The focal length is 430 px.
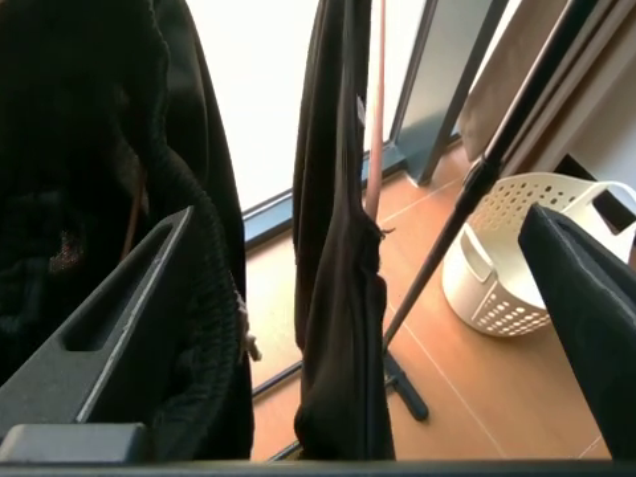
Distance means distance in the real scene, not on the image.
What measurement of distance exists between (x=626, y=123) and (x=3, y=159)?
1.43 m

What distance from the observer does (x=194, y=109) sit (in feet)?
0.82

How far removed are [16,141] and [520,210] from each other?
1.24 metres

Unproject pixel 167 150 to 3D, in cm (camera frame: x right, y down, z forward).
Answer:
(-7.1, -4.2, 20.5)

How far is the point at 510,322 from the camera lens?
1.06m

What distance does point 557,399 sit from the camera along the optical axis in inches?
43.73

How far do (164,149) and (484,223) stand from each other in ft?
3.77

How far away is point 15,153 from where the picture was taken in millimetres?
171

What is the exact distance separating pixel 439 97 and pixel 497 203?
33.2 cm

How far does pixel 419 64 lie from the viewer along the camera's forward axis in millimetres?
1106

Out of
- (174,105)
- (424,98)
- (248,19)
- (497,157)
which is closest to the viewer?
(174,105)

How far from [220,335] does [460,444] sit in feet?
3.53

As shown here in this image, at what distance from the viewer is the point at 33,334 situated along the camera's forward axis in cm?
17.5

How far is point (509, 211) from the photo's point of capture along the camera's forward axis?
3.904 feet

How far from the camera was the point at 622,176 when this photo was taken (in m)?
1.25

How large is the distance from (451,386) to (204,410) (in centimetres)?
109.6

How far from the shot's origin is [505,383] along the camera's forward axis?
113.3 centimetres

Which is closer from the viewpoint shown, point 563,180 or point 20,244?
point 20,244

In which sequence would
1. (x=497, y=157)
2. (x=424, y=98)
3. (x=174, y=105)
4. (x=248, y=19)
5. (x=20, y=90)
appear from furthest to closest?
(x=424, y=98), (x=248, y=19), (x=497, y=157), (x=174, y=105), (x=20, y=90)

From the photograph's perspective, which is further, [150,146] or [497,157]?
[497,157]

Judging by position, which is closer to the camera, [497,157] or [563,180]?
[497,157]

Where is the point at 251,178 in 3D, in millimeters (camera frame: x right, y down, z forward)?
(-193, -176, 1249)

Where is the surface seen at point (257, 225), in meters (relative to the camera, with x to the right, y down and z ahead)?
(-0.183, -0.040, 1.311)
